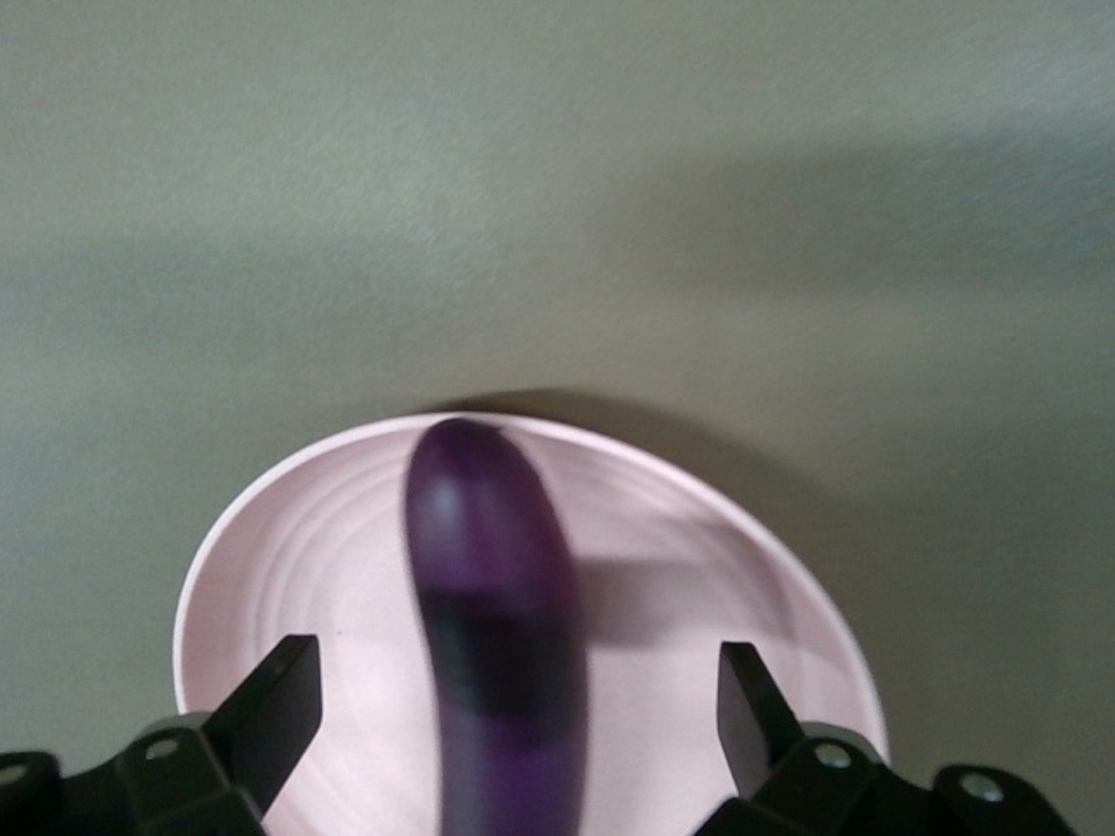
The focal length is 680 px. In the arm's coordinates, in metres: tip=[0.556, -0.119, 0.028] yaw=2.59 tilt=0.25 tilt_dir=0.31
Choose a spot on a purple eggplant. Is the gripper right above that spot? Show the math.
Purple eggplant: pixel (488, 627)
Where the gripper would land: (520, 680)
Error right in the picture ≈ -0.001 m
Error up in the picture ≈ 0.029 m
Picture right, in the arm's axes = (cos(yaw), sin(yaw)) = (cos(2.59), sin(2.59)) = (-0.852, 0.524)
Picture up, in the arm's axes = (-sin(yaw), cos(yaw)) = (-0.524, -0.852)
Move = error right * picture right + error up * picture up = -0.001 * (-0.852, 0.524) + 0.029 * (-0.524, -0.852) = (-0.014, -0.025) m
New position = tip + move = (0.556, -0.119) + (-0.014, -0.025) = (0.542, -0.144) m
Length of the move = sqrt((-0.014)^2 + (-0.025)^2) = 0.029 m
Lined up (within 0.02 m)? 0.029 >= 0.02, so no
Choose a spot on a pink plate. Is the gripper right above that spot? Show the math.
Pink plate: pixel (697, 558)
Where the gripper would land: (520, 680)
Error right in the picture ≈ 0.042 m
Error up in the picture ≈ 0.027 m
Picture right, in the arm's axes = (cos(yaw), sin(yaw)) = (cos(2.59), sin(2.59)) = (-0.852, 0.524)
Picture up, in the arm's axes = (-sin(yaw), cos(yaw)) = (-0.524, -0.852)
Move = error right * picture right + error up * picture up = 0.042 * (-0.852, 0.524) + 0.027 * (-0.524, -0.852) = (-0.050, -0.001) m
New position = tip + move = (0.556, -0.119) + (-0.050, -0.001) = (0.506, -0.120) m
Length of the move = sqrt((-0.050)^2 + (-0.001)^2) = 0.050 m
Lined up (within 0.02 m)? 0.050 >= 0.02, so no
